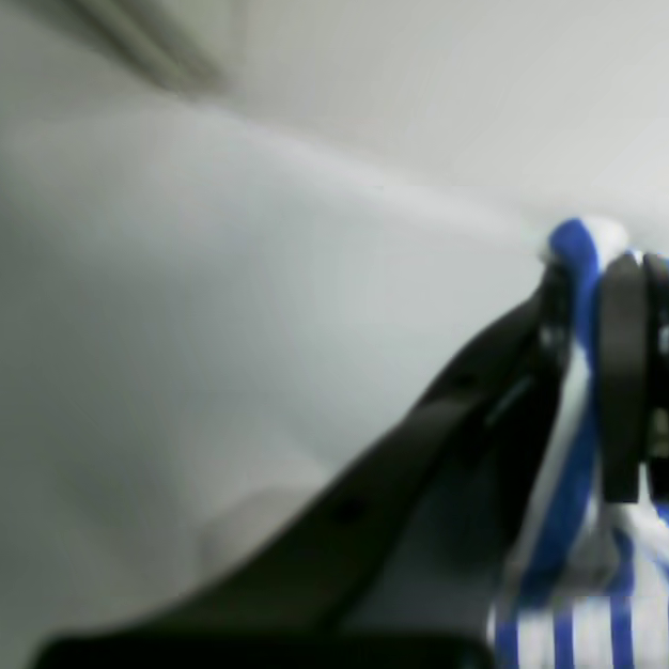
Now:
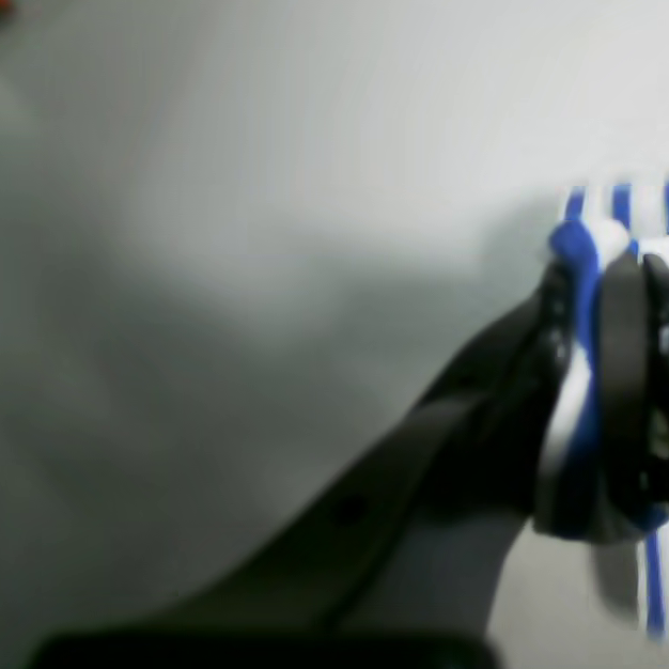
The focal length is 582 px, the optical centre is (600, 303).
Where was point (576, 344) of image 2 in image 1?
moved
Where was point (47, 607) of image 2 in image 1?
out of view
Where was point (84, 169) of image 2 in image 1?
out of view
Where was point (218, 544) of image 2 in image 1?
out of view
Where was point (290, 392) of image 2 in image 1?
out of view
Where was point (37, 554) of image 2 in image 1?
out of view
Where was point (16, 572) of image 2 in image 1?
out of view
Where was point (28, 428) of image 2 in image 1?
out of view
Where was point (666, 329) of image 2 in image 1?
on the gripper
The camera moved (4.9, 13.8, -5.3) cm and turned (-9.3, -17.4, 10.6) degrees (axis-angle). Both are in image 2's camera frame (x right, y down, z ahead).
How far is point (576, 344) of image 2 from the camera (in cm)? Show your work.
In image 1: it moved, so can't triangulate
Estimated depth ≈ 10.1 cm
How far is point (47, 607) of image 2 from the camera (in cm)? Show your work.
In image 1: out of view, so can't triangulate
Estimated depth ≈ 32.2 cm
